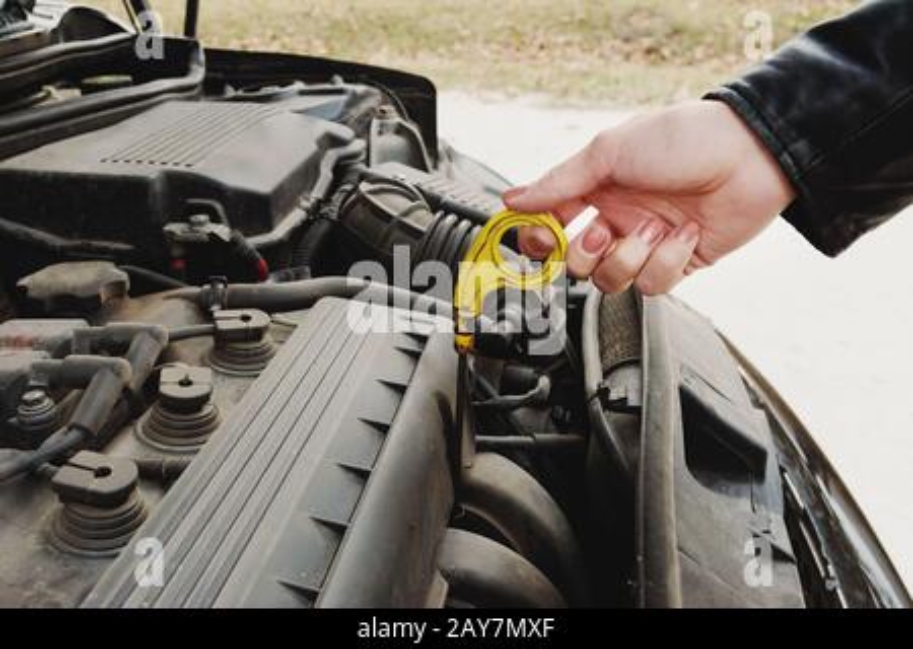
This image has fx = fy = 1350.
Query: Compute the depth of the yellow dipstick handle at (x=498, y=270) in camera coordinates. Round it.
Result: 75 centimeters
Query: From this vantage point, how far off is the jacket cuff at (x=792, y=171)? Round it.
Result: 77 centimeters
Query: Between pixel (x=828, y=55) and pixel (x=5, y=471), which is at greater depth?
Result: Pixel (x=828, y=55)
